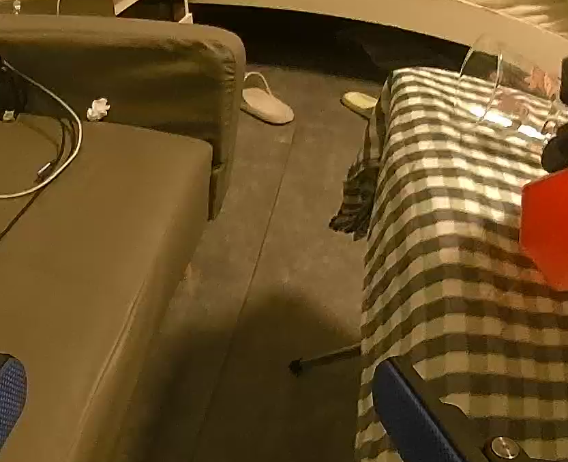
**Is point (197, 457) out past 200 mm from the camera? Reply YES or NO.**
YES

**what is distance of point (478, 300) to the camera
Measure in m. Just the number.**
0.185

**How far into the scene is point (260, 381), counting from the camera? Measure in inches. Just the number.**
26.6

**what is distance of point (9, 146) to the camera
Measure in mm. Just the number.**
542

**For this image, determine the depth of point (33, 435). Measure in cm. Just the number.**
29.4

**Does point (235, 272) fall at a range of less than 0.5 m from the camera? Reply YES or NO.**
NO

